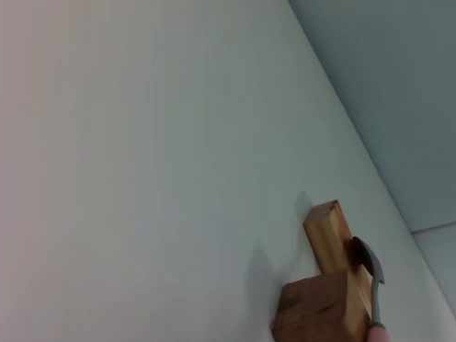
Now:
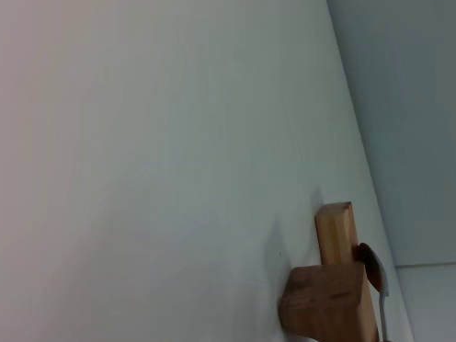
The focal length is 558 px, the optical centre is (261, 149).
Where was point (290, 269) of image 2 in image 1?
[281, 287]
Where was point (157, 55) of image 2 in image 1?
[94, 143]
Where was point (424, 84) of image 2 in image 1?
[399, 56]
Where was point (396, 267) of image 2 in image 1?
[412, 232]
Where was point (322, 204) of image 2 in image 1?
[310, 206]
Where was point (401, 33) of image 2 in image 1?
[366, 12]
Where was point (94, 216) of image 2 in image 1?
[50, 325]
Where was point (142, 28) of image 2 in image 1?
[72, 124]
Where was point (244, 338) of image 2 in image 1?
out of view
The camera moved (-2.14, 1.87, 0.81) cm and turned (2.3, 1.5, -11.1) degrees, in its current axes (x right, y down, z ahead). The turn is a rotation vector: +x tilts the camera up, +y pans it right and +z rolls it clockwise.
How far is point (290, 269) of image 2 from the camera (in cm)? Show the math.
Same point in image 1: (281, 287)
Lens distortion: small
Without the rotation = (281, 287) rotated by (-2.3, -1.5, 11.1) degrees = (237, 311)
Shift in x = 237 − 290 = -53 px
Pixels from centre = 237 − 261 = -24 px
Depth = (focal length × move right − pixels from centre × move ahead) / shift = (558 × (-2.14) − (-24) × 0.81) / (-53) = (-1194.12 − (-19.44)) / (-53) = -1174.68 / (-53) = 22.2 cm
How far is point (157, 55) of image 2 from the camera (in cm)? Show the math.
Same point in image 1: (94, 143)
Lens distortion: small
Without the rotation = (94, 143) rotated by (-2.3, -1.5, 11.1) degrees = (80, 132)
Shift in x = 80 − 157 = -77 px
Pixels from centre = 80 − 261 = -181 px
Depth = (focal length × move right − pixels from centre × move ahead) / shift = (558 × (-2.14) − (-181) × 0.81) / (-77) = (-1194.12 − (-146.61)) / (-77) = -1047.51 / (-77) = 13.6 cm
